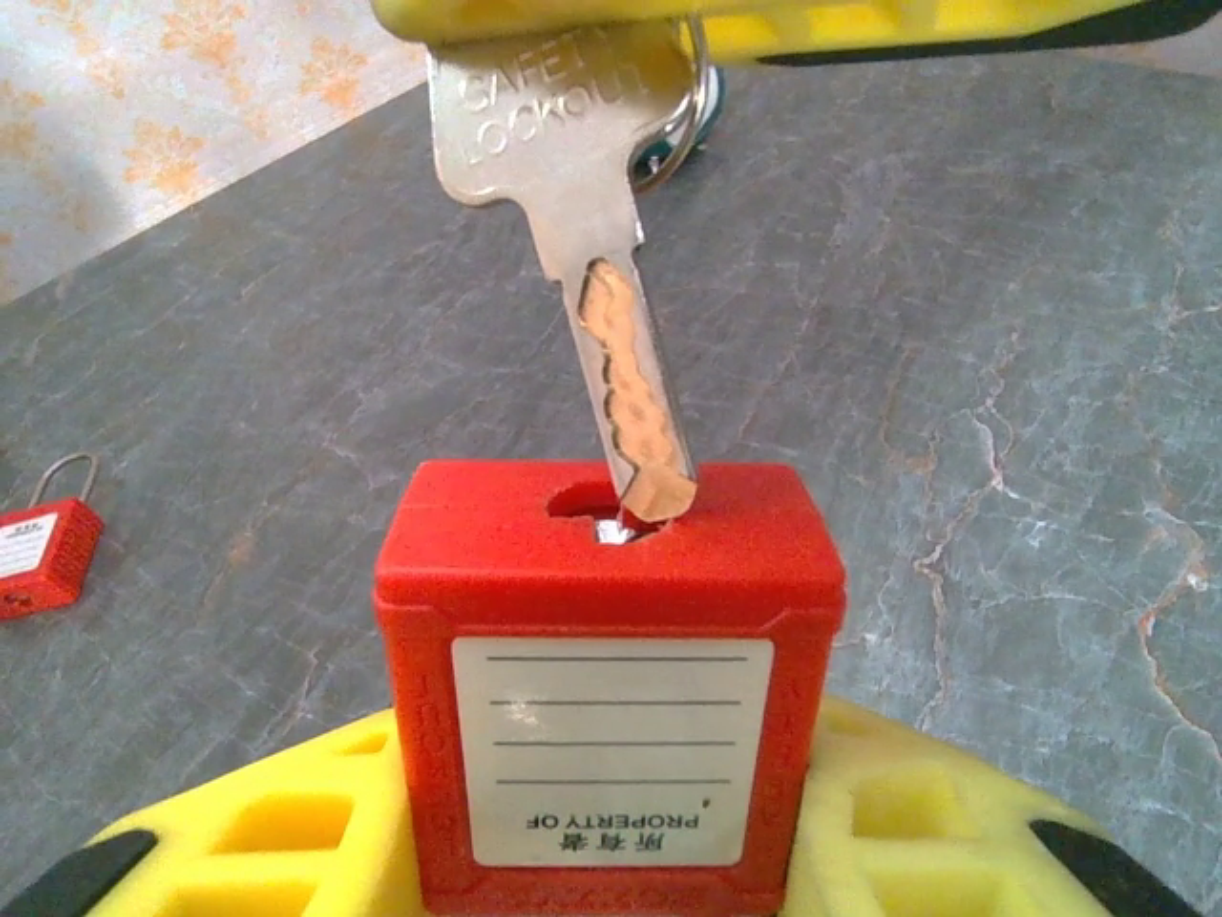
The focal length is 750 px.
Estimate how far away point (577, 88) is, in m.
0.066
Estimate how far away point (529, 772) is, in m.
0.067
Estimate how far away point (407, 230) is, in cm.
47.6
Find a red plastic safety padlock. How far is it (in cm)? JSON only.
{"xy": [608, 702], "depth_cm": 6.4}
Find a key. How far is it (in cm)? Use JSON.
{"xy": [545, 119], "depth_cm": 6.7}
